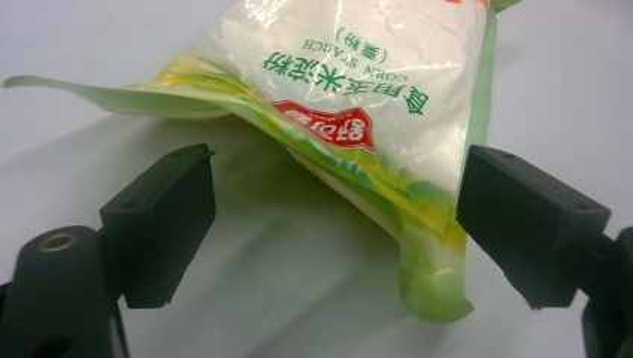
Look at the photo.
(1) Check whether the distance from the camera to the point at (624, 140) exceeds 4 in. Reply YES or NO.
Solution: YES
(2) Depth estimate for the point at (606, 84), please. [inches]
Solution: about 8.5 in
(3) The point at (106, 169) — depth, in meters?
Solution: about 0.134 m
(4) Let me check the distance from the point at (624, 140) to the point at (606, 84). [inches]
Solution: about 2.0 in
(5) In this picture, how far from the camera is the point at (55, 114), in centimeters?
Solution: about 14.3 cm
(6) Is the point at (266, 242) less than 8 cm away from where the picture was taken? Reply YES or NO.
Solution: NO
